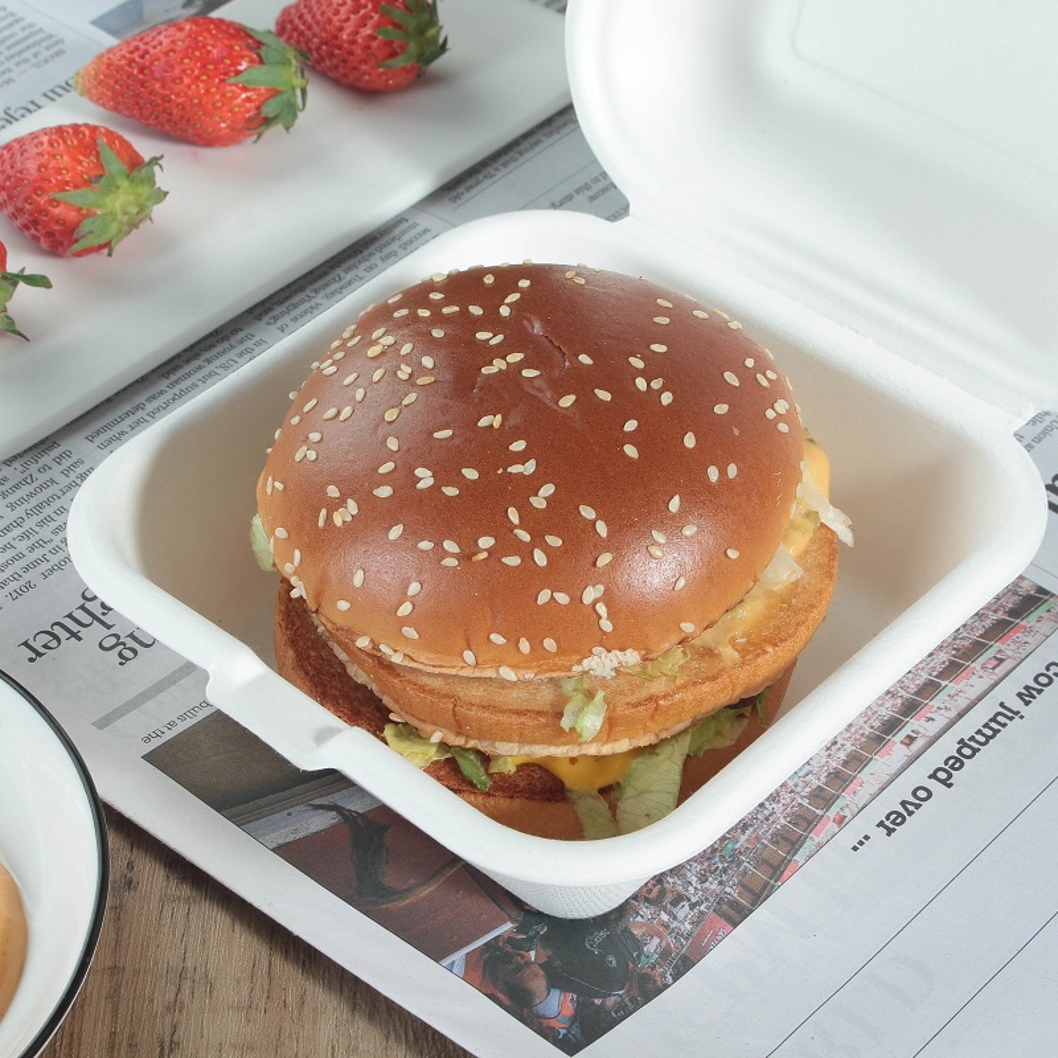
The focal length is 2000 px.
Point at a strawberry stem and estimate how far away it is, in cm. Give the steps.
Position in the image: (114, 201)
Opposite edges: (72, 253), (151, 158)
Apparent size = √((151 − 72)² + (253 − 158)²) = 124 px
Real size ≈ 2.8 cm
Distance = focal length × real size / apparent size = 2000 × 2.8 / 124 = 45.2 cm
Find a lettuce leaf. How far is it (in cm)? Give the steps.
Position in the image: (435, 753)
Opposite edges: (382, 730), (491, 782)
Apparent size = √((491 − 382)² + (782 − 730)²) = 121 px
Real size ≈ 2.0 cm
Distance = focal length × real size / apparent size = 2000 × 2.0 / 121 = 33.1 cm
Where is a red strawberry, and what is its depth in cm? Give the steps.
Position in the image: (200, 81)
Opposite edges: (76, 76), (306, 83)
Apparent size = √((306 − 76)² + (83 − 76)²) = 230 px
Real size ≈ 5.4 cm
Distance = focal length × real size / apparent size = 2000 × 5.4 / 230 = 47.0 cm
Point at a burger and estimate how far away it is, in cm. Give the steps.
Position in the image: (548, 538)
Opposite edges: (310, 374), (780, 697)
Apparent size = √((780 − 310)² + (697 − 374)²) = 570 px
Real size ≈ 9.2 cm
Distance = focal length × real size / apparent size = 2000 × 9.2 / 570 = 32.3 cm
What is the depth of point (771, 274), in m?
0.387
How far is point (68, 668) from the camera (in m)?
0.386
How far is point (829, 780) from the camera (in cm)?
36.6
